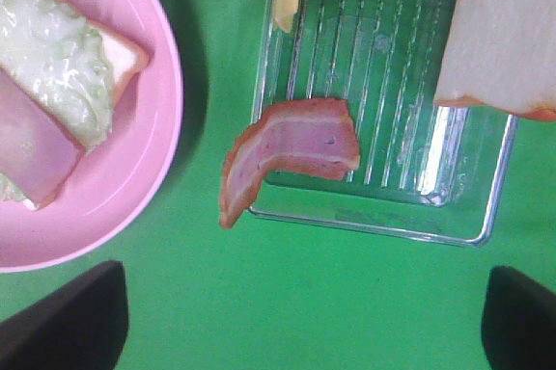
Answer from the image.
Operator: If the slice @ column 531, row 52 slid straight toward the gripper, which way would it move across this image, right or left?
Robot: left
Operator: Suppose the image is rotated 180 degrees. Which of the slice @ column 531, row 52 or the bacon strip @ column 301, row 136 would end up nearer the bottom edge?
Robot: the slice
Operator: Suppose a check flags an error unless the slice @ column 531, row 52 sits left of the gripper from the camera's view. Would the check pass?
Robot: no
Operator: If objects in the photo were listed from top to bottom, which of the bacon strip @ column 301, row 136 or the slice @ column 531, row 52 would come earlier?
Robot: the slice
